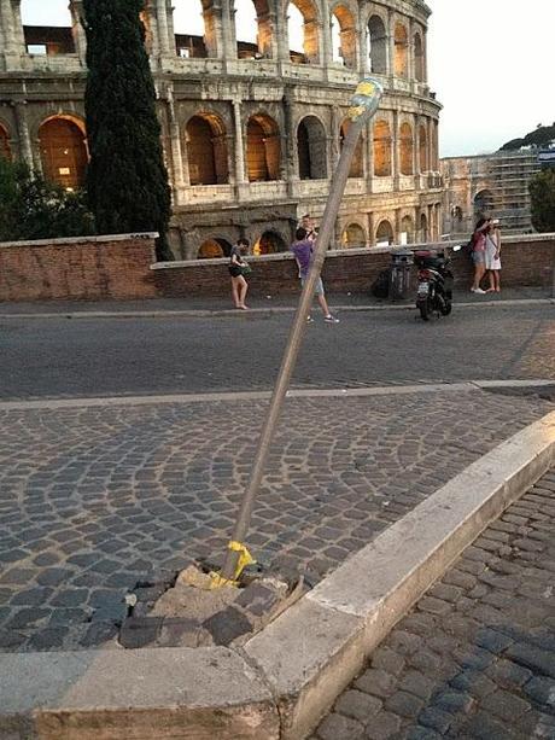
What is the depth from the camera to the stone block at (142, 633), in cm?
261.1
